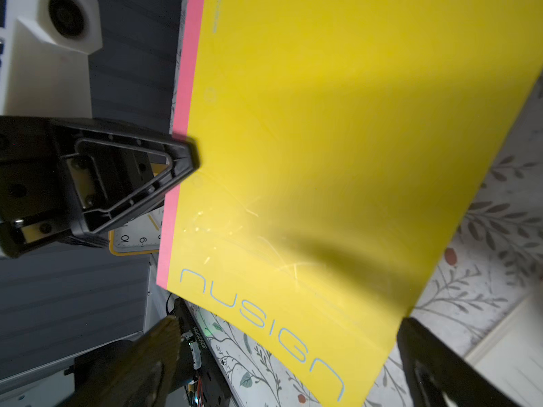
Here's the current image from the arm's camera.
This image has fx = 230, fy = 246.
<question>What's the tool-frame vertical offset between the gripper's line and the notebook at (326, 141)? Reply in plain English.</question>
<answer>About 0.06 m up.</answer>
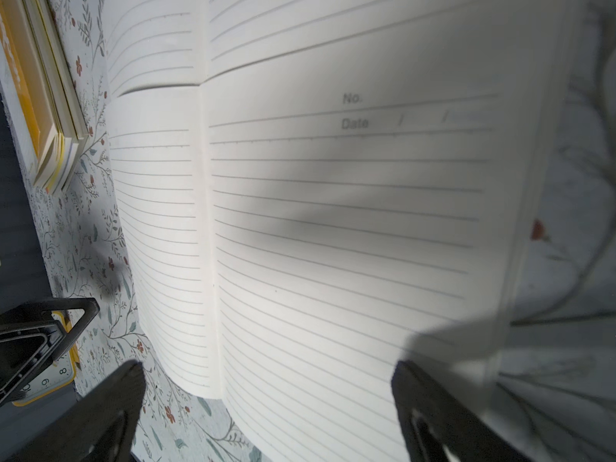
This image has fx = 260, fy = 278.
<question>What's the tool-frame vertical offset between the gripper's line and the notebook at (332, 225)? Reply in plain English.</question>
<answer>About 0.04 m up.</answer>
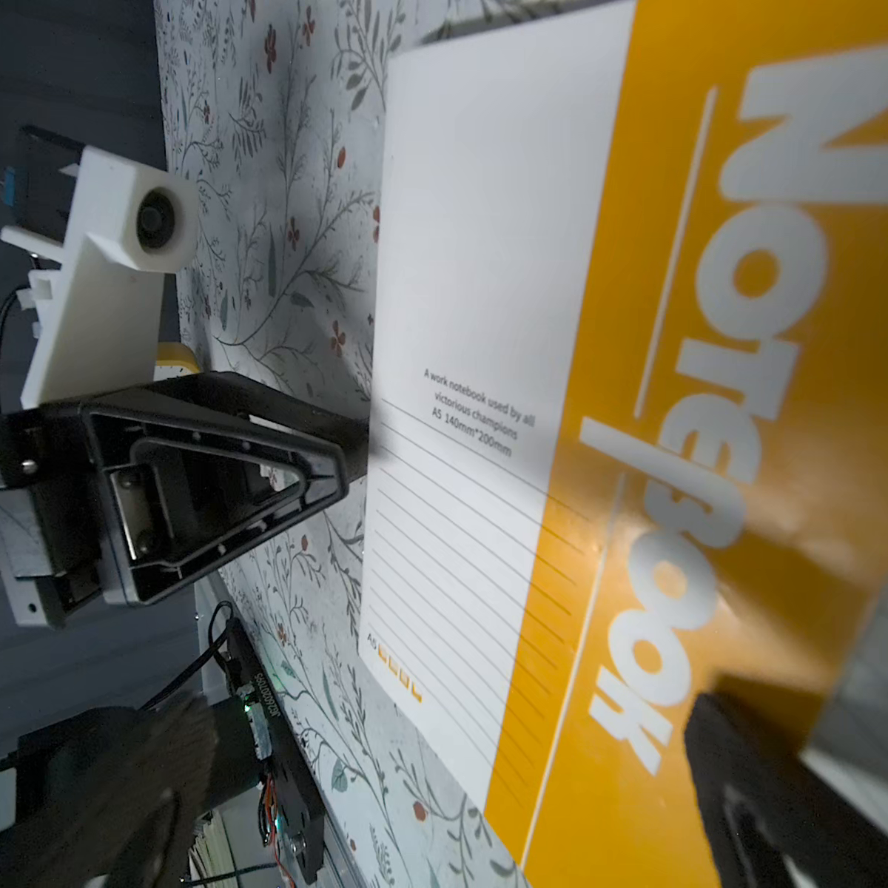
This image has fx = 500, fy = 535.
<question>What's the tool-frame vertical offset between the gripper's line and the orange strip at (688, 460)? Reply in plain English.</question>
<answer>About 0.04 m up.</answer>
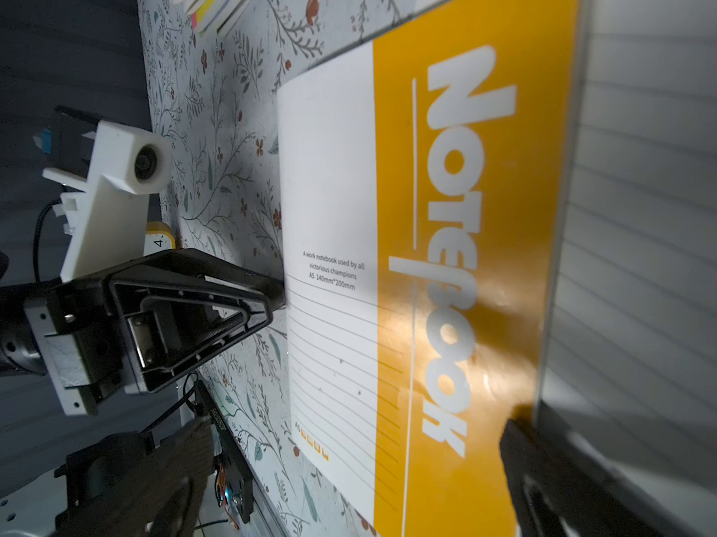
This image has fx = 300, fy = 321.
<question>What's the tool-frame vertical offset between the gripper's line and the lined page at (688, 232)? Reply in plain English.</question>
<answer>About 0.06 m up.</answer>
